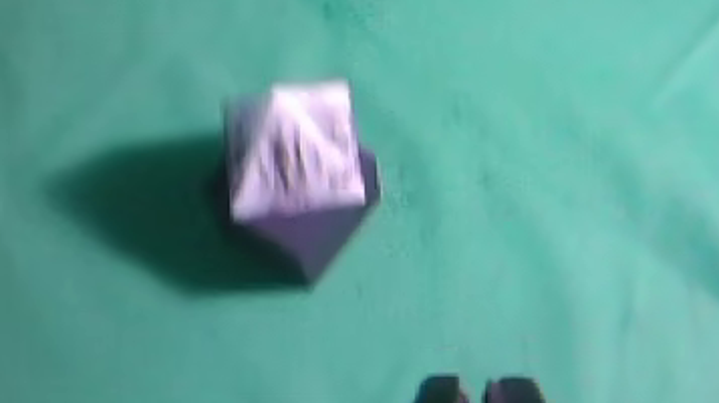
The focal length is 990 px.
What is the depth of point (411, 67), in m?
0.542
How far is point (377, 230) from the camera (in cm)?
50.2
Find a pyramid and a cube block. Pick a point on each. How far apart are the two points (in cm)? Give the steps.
Pyramid: at (299, 154), depth ≈ 43.3 cm
Cube block: at (315, 236), depth ≈ 45.5 cm
Difference in the image plane ≈ 3.8 cm
Depth difference = 45.5 - 43.3 = 2.2 cm
Straight-line distance = sqrt(difference in the image plane^2 + depth difference^2) = sqrt(3.8^2 + 2.2^2) = 4.4 cm
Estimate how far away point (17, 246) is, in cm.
48.6
